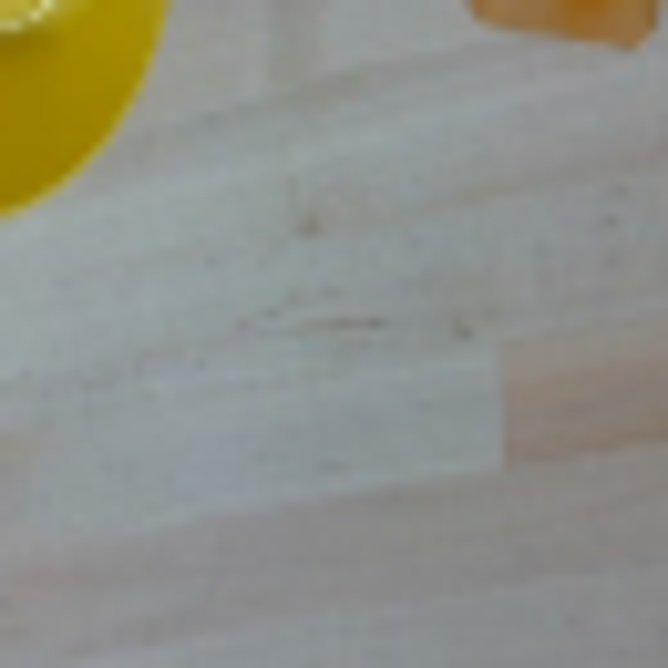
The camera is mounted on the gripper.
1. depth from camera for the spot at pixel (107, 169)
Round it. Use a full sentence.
The distance from the camera to the spot at pixel (107, 169) is 0.33 m.
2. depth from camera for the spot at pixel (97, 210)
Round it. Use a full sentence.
The distance from the camera to the spot at pixel (97, 210) is 0.34 m.
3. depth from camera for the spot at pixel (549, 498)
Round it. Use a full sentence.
The distance from the camera to the spot at pixel (549, 498) is 0.39 m.
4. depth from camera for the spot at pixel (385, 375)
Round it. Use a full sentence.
The distance from the camera to the spot at pixel (385, 375) is 0.37 m.
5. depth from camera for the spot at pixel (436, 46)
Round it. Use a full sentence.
The distance from the camera to the spot at pixel (436, 46) is 0.33 m.
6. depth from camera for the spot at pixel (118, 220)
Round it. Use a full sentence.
The distance from the camera to the spot at pixel (118, 220) is 0.34 m.
